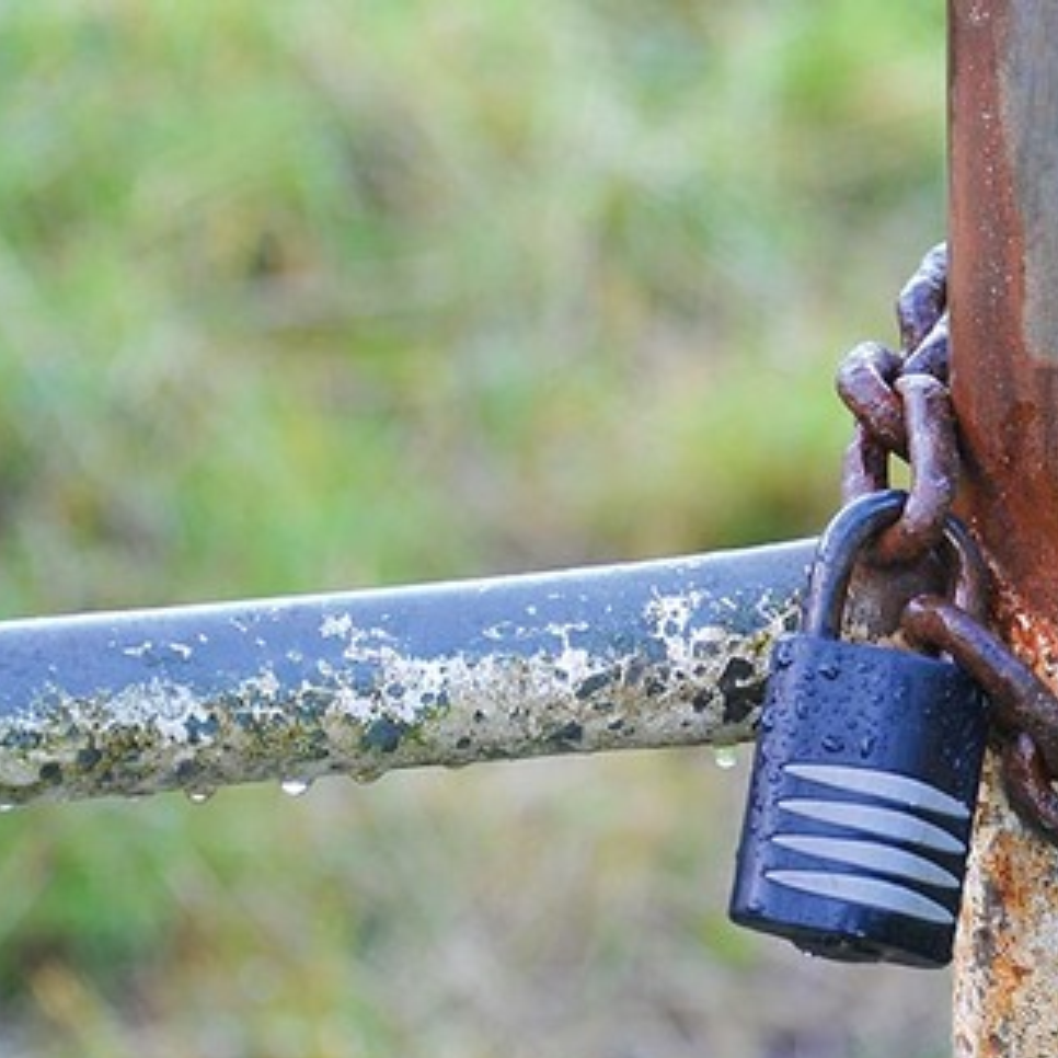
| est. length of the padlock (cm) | 8.3 |
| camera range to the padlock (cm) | 75.2 |
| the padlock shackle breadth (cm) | 3.0 |
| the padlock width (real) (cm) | 4.0 |
